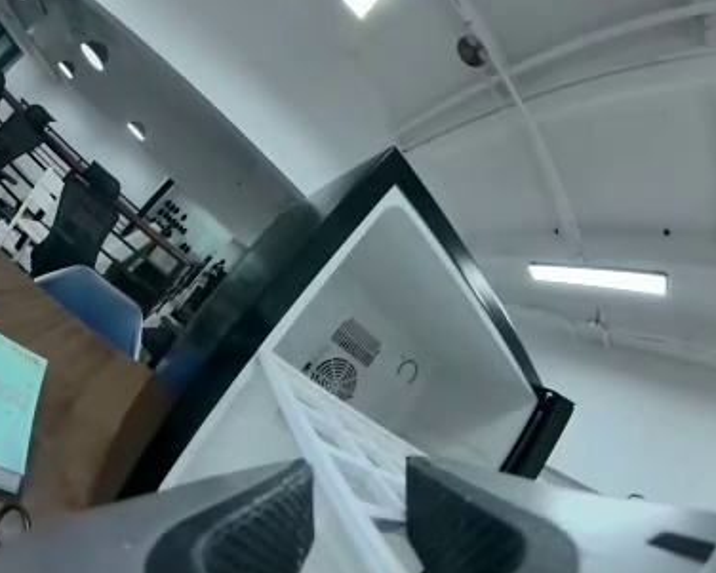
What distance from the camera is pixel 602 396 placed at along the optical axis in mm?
2222

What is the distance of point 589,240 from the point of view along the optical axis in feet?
7.227

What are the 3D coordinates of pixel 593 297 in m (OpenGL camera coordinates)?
(2.354, -0.062, -2.396)

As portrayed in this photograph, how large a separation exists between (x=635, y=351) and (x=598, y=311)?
70.8 centimetres

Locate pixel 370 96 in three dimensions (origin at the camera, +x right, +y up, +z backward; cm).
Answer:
(11.3, 193.7, -268.1)

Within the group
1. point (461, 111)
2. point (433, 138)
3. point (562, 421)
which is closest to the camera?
point (562, 421)

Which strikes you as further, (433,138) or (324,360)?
(433,138)

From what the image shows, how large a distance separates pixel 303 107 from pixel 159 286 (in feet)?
6.957

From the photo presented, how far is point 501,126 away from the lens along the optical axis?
2.000 meters

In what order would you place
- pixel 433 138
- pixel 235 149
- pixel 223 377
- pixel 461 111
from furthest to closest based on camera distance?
pixel 235 149 > pixel 433 138 > pixel 461 111 > pixel 223 377

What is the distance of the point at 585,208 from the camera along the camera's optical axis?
207.8cm

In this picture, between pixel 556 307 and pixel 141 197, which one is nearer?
pixel 556 307

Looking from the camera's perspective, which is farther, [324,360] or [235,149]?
[235,149]

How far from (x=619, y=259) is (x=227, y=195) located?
6599mm

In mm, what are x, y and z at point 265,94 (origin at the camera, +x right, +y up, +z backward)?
(-829, 1746, -2329)

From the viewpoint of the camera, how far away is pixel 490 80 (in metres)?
1.800

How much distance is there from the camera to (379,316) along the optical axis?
460 mm

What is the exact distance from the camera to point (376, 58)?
7.669 feet

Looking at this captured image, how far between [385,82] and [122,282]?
10.138 feet

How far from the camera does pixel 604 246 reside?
6.771ft

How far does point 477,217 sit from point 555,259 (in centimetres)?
98.9

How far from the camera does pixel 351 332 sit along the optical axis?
437 mm

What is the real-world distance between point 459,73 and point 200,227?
6463 millimetres
